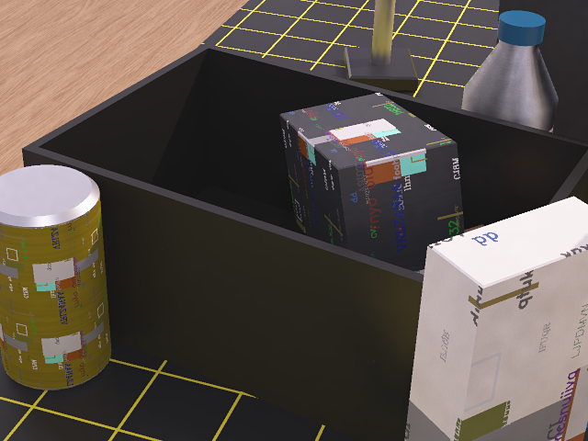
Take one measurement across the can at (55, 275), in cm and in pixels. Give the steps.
Physical span ~ 13.3 cm
Edges: (55, 165), (55, 390)
Span in pixels = 390 - 165 = 225 px
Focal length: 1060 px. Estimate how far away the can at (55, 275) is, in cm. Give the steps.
Distance from the camera = focal length * physical span / span in pixels = 1060 * 13.3 / 225 = 62.7 cm
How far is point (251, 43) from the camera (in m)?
1.103
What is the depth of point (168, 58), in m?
3.190
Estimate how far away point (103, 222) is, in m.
0.633
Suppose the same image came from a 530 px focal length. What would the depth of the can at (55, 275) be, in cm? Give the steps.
Distance from the camera = focal length * physical span / span in pixels = 530 * 13.3 / 225 = 31.3 cm
